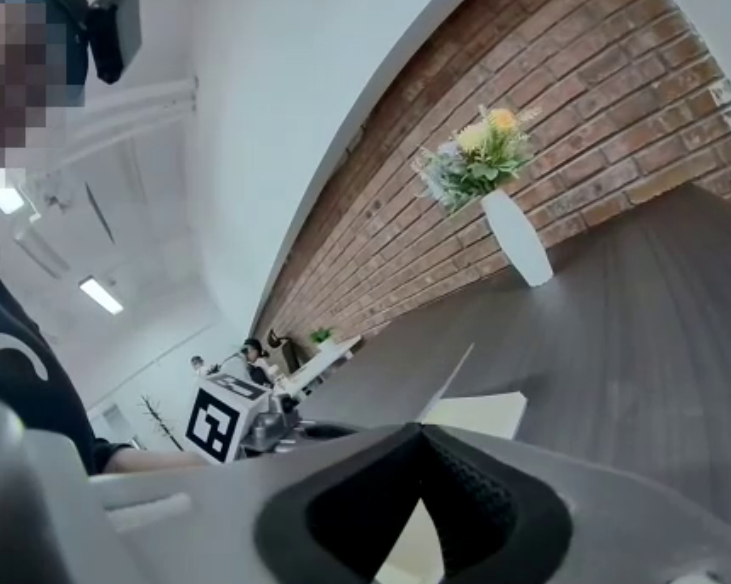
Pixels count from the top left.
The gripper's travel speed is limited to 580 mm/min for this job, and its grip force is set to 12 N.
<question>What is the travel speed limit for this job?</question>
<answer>The travel speed limit is 580 mm/min.</answer>
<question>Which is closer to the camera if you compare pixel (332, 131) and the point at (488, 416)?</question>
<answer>The point at (488, 416).</answer>
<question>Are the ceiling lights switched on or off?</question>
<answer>Switched on</answer>
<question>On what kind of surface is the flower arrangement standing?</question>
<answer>It is standing on a dark, wood-grained tabletop.</answer>
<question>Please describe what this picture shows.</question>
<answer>A tilted wide-angle view from a gripper shows flowers in a white vase on a dark table beside a brick wall, with a partly visible person on the left and other people in the background.</answer>
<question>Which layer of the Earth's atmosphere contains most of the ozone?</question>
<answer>The stratosphere</answer>
